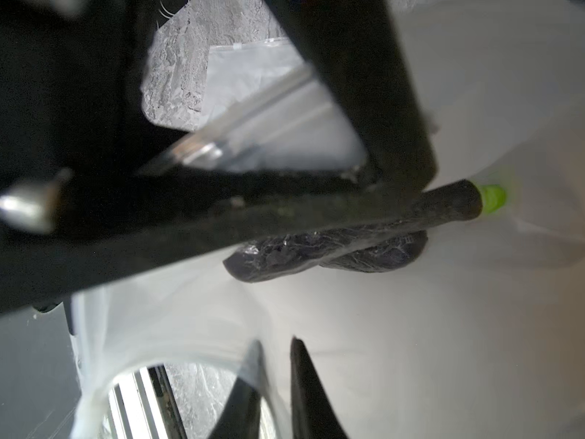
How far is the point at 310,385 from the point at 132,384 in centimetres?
28.4

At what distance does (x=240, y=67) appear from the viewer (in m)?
0.318

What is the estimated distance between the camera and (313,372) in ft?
0.251

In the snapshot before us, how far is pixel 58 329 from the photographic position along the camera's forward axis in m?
0.292

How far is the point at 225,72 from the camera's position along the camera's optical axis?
0.323 meters

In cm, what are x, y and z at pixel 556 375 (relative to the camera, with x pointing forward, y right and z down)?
(19.2, 19.0, 10.5)

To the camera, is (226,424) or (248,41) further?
(248,41)

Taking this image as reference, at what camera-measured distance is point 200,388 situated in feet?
0.800

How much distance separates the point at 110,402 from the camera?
0.847 feet

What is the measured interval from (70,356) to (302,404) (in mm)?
360

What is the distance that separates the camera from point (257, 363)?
81mm

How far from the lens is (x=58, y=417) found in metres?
0.265

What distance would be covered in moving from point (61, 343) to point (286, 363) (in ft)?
0.929

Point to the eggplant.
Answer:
[446, 205]

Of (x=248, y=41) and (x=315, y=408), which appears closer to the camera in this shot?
(x=315, y=408)

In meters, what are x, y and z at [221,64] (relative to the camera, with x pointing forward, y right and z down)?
(0.328, -0.098, -0.199)

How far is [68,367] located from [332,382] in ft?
1.010

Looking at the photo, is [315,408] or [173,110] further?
[173,110]
